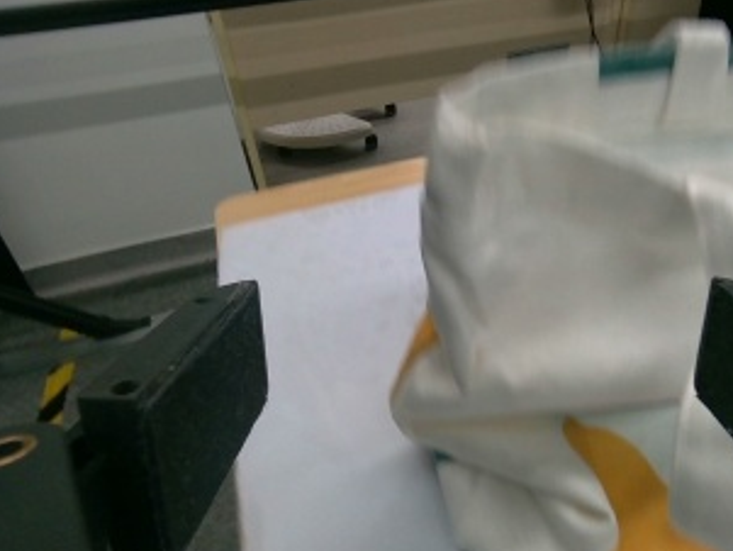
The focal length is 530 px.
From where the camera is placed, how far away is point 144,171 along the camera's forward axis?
1.415m

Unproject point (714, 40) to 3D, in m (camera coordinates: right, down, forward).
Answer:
(0.125, -0.085, 0.176)

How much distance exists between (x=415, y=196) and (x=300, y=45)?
1.035 m

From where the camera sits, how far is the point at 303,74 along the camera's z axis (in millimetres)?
1398

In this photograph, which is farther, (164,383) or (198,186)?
(198,186)

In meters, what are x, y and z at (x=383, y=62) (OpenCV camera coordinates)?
(0.049, -0.577, 1.425)

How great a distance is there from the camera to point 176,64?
50.87 inches

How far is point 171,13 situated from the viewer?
930mm

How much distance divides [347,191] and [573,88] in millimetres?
371

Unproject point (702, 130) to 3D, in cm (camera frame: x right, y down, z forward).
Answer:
(13.0, -5.6, 19.1)

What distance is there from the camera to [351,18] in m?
1.346

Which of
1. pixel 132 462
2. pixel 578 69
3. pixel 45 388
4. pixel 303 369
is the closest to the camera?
pixel 132 462

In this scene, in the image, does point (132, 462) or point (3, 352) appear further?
point (3, 352)

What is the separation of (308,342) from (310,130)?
1.681 metres

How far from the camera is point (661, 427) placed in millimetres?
189

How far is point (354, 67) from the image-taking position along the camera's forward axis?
1.415m

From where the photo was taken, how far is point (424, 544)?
229 mm

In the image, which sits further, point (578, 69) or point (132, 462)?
point (578, 69)

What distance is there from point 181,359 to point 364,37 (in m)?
1.450

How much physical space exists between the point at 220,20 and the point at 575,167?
1.313 metres

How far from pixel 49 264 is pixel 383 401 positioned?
4.802 feet

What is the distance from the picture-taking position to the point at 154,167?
141.6 centimetres

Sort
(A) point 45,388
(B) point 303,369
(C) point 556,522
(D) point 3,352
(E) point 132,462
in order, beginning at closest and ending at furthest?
(E) point 132,462
(C) point 556,522
(B) point 303,369
(A) point 45,388
(D) point 3,352
